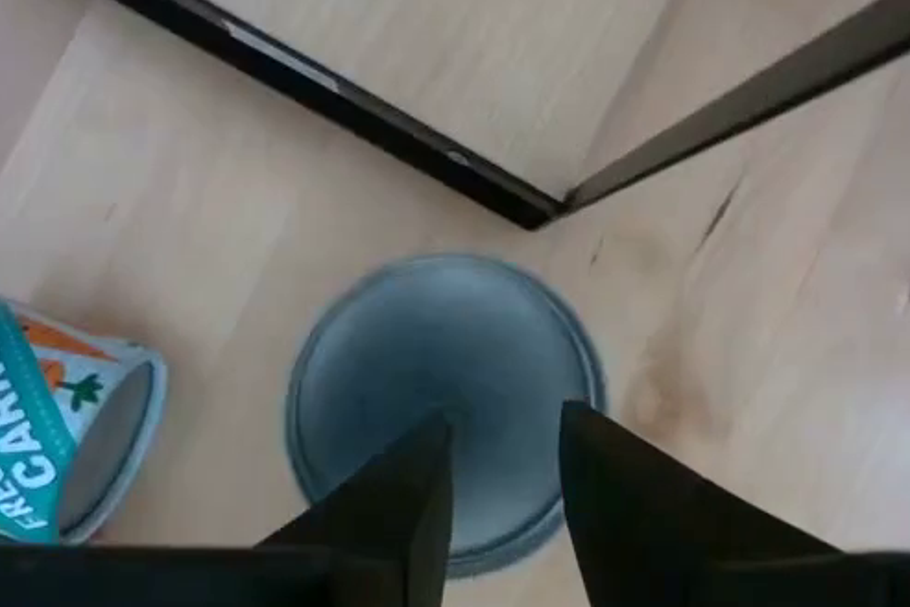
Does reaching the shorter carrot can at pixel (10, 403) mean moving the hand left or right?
Left.
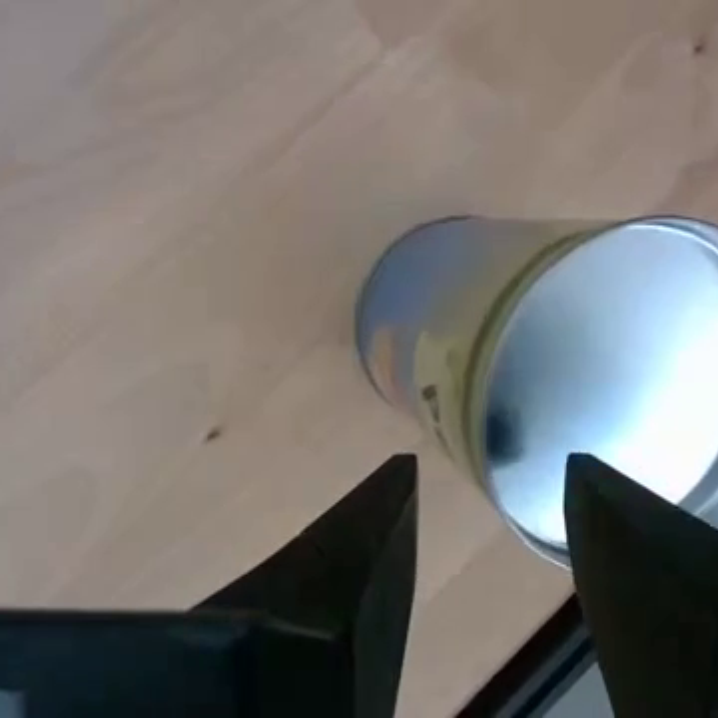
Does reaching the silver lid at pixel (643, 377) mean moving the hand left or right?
Right.
